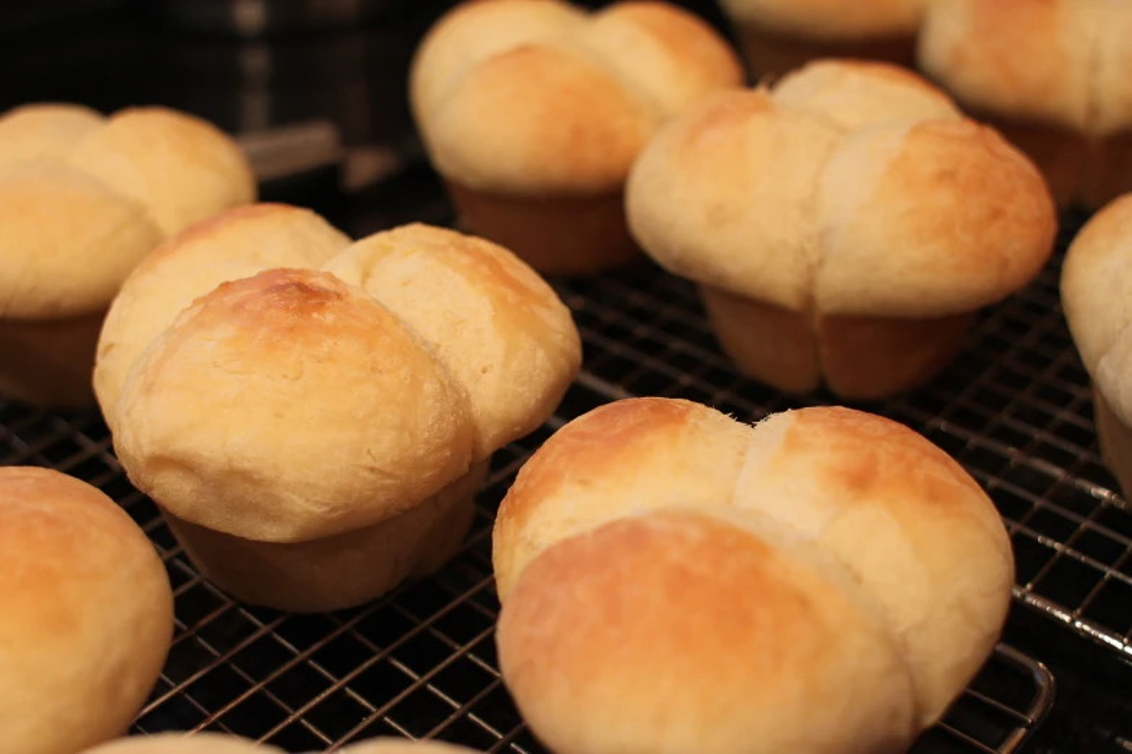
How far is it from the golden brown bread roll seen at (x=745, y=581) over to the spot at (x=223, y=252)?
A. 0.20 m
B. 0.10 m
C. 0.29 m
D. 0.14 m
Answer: D. 0.14 m
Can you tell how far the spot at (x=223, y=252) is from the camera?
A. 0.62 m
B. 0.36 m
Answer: B. 0.36 m
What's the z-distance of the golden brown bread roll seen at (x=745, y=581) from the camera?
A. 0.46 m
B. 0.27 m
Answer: B. 0.27 m
